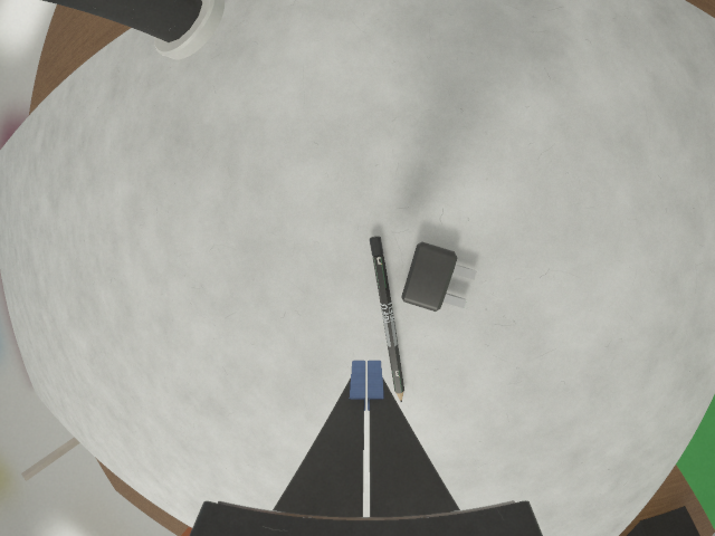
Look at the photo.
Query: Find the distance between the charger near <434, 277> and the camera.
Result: 20.6 cm
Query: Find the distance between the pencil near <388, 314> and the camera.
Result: 22.8 cm
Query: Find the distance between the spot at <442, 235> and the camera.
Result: 21.4 cm
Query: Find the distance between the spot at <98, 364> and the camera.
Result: 39.6 cm
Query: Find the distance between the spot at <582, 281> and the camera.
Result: 19.2 cm
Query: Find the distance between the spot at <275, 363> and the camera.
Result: 27.5 cm
